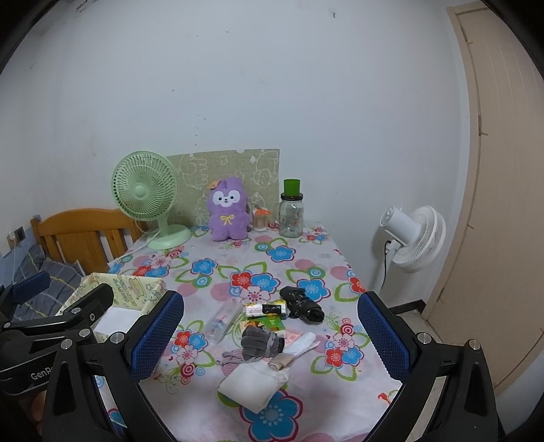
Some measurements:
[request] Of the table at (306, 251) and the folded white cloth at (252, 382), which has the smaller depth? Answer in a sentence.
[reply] The folded white cloth is the nearer one.
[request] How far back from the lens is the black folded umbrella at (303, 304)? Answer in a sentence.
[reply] The black folded umbrella at (303, 304) sits about 14.8 inches away.
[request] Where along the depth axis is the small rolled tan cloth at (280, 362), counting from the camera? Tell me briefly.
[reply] About 9.9 inches.
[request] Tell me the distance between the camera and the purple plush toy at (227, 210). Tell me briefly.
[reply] Looks like 26.1 inches.
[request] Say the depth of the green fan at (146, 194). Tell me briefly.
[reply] Roughly 20.0 inches.
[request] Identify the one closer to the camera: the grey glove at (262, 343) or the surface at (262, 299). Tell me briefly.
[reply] Closer: the grey glove at (262, 343)
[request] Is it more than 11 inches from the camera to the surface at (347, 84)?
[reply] Yes.
